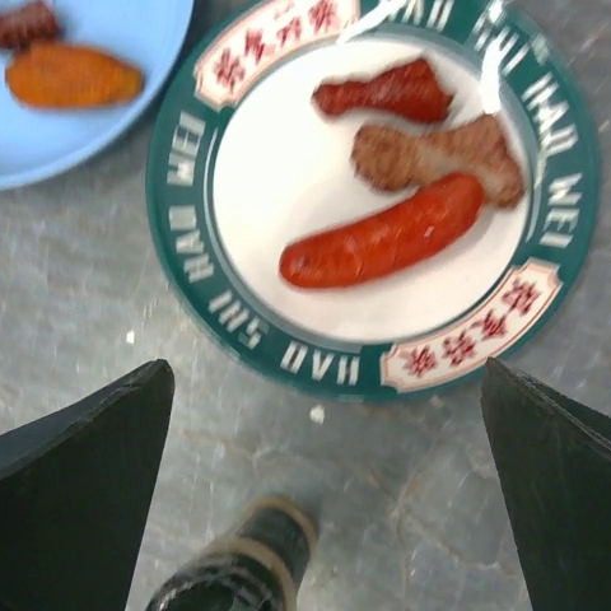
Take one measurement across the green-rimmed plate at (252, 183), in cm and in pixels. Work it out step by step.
True span ≈ 19.7 cm
Opposite edges: (148, 200), (596, 200)
Apparent span = 596 - 148 = 448 px
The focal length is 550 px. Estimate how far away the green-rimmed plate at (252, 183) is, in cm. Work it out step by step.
Depth = focal length × true span / apparent span = 550 × 19.7 / 448 = 24.2 cm
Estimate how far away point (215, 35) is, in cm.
25.5
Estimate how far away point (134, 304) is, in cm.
26.8
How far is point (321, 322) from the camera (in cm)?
25.1
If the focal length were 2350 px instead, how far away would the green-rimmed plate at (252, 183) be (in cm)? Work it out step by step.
Depth = focal length × true span / apparent span = 2350 × 19.7 / 448 = 103.3 cm
